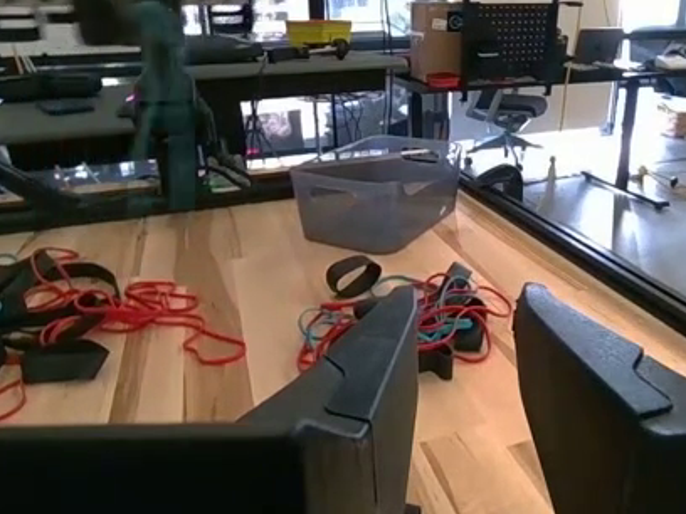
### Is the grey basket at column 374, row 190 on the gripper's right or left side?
left

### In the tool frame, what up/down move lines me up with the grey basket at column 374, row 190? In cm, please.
11.0 cm down

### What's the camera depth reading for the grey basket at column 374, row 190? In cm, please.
54.5 cm

